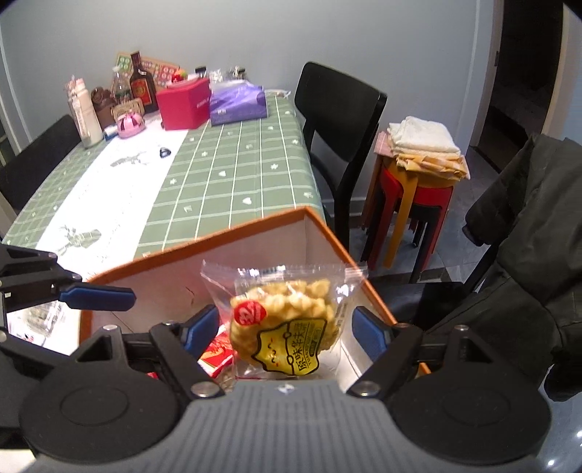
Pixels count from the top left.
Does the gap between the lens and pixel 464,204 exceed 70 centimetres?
Yes
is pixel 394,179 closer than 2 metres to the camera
Yes
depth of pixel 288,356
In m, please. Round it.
0.13 metres
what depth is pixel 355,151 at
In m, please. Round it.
0.52 metres
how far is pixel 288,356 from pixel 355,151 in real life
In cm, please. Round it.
48 centimetres
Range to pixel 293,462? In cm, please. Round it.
3 centimetres
